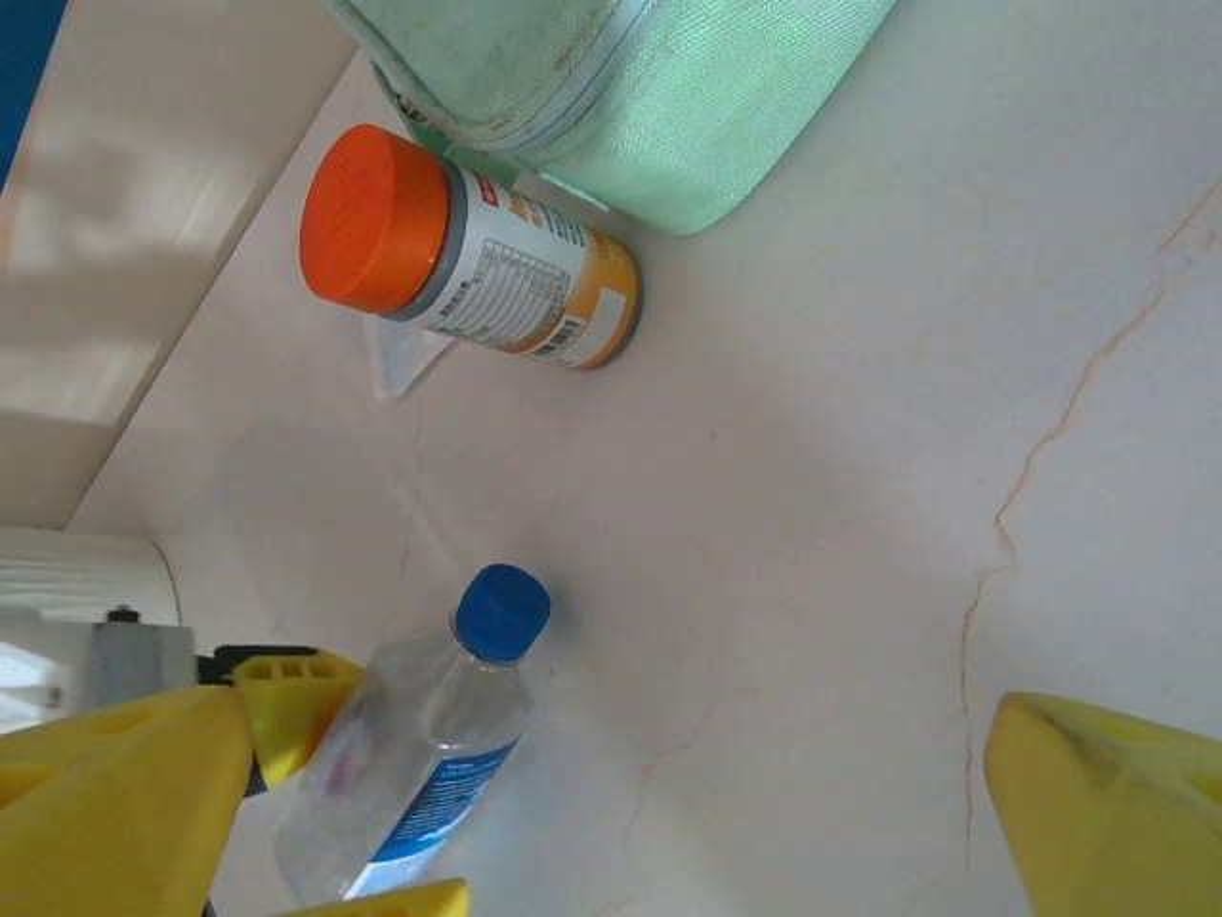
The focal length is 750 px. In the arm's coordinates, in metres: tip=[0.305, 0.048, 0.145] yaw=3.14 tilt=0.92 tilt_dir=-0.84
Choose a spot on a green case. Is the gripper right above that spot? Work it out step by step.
Green case: at (650, 96)
Where the gripper would land: (958, 654)
Gap right in the image ≈ -0.048 m
Gap up in the image ≈ 0.146 m
Image right, in the arm's axes = (cos(yaw), sin(yaw)) = (cos(3.14), sin(3.14)) = (-1.000, 0.002)
Image up, in the arm's axes = (-sin(yaw), cos(yaw)) = (-0.002, -1.000)
Move = gap right * image right + gap up * image up = -0.048 * (-1.000, 0.002) + 0.146 * (-0.002, -1.000) = (0.048, -0.146) m
Goal = tip + move = (0.305, 0.048) + (0.048, -0.146) = (0.353, -0.098) m
Distance to move = sqrt(0.048^2 + (-0.146)^2) = 0.154 m
Lined up (within 0.02 m)? 0.154 >= 0.02, so no
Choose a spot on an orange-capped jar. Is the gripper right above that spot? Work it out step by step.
Orange-capped jar: at (468, 249)
Where the gripper would land: (958, 654)
Gap right in the image ≈ -0.101 m
Gap up in the image ≈ 0.113 m
Image right, in the arm's axes = (cos(yaw), sin(yaw)) = (cos(3.14), sin(3.14)) = (-1.000, 0.002)
Image up, in the arm's axes = (-sin(yaw), cos(yaw)) = (-0.002, -1.000)
Move = gap right * image right + gap up * image up = -0.101 * (-1.000, 0.002) + 0.113 * (-0.002, -1.000) = (0.101, -0.113) m
Goal = tip + move = (0.305, 0.048) + (0.101, -0.113) = (0.406, -0.065) m
Distance to move = sqrt(0.101^2 + (-0.113)^2) = 0.152 m
Lined up (within 0.02 m)? 0.152 >= 0.02, so no
